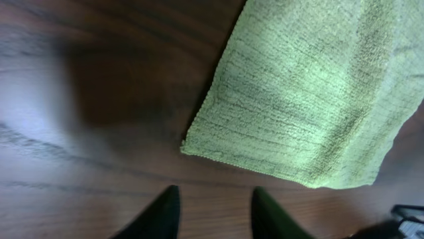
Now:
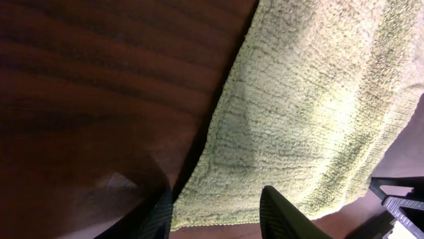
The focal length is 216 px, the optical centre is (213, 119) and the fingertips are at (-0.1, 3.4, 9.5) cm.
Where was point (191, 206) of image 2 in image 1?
[200, 134]
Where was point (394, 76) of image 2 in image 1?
[381, 53]
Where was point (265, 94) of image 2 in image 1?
[260, 54]
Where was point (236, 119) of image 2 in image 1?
[237, 69]
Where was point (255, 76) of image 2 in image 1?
[251, 37]
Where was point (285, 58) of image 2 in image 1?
[275, 26]
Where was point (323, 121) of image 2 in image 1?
[316, 90]
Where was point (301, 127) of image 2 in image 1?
[294, 90]
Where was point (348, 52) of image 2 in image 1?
[334, 28]
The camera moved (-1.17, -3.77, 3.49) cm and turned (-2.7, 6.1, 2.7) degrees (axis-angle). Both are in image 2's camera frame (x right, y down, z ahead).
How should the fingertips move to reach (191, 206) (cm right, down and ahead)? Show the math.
Same point in image 1: (200, 134)
Lens distortion: small
Corrected for the turn = (200, 134) rotated by (2.7, -6.1, -2.7) degrees = (177, 125)
Disparity in y = 125 − 206 = -81 px
Pixels from centre = 125 − 119 = 6 px
Depth = (focal length × move down − pixels from centre × move ahead) ÷ disparity = (216 × (-3.77) − 6 × 3.49) ÷ (-81) = (-814.32 − 20.94) ÷ (-81) = -835.26 ÷ (-81) = 10.3 cm
Right of the camera = (x − centre x) × depth ÷ focal length = (191 − 213) × 10.3 ÷ 216 = -1.0 cm
Down from the camera = (y − centre y) × depth ÷ focal length = (206 − 119) × 10.3 ÷ 216 = 4.1 cm
Offset = (right, down, depth) − fingertips = (-1.0, 4.1, 10.3) − (-0.1, 3.4, 9.5) = (-0.9, 0.7, 0.8) cm
Between the fingers? maybe
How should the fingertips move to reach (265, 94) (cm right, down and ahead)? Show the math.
Same point in image 1: (260, 54)
Lens distortion: small
Corrected for the turn = (260, 54) rotated by (2.7, -6.1, -2.7) degrees = (234, 42)
Disparity in y = 42 − 94 = -52 px
Pixels from centre = 42 − 119 = -77 px
Depth = (focal length × move down − pixels from centre × move ahead) ÷ disparity = (216 × (-3.77) − (-77) × 3.49) ÷ (-52) = (-814.32 − (-268.73)) ÷ (-52) = -545.59 ÷ (-52) = 10.5 cm
Right of the camera = (x − centre x) × depth ÷ focal length = (265 − 213) × 10.5 ÷ 216 = 2.5 cm
Down from the camera = (y − centre y) × depth ÷ focal length = (94 − 119) × 10.5 ÷ 216 = -1.2 cm
Offset = (right, down, depth) − fingertips = (2.5, -1.2, 10.5) − (-0.1, 3.4, 9.5) = (2.6, -4.6, 1.0) cm
Between the fingers? no
